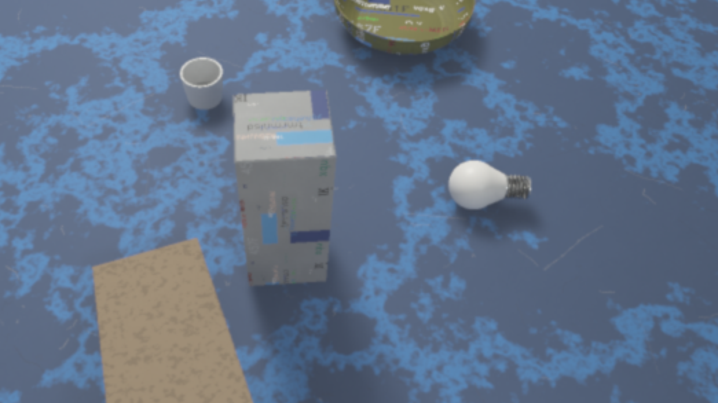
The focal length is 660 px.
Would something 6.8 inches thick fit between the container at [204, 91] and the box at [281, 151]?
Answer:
no
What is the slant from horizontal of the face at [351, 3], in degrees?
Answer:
35 degrees
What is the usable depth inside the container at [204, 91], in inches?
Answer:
0.9 inches
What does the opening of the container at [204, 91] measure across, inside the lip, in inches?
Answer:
1.2 inches
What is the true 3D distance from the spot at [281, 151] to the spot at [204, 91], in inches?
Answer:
7.6 inches
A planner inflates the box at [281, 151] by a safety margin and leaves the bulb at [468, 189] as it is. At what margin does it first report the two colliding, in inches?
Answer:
3.6 inches
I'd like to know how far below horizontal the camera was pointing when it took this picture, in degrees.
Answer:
54 degrees
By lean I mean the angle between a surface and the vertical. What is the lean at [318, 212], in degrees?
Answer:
0 degrees
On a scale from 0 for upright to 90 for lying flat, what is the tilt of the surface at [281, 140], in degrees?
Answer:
90 degrees
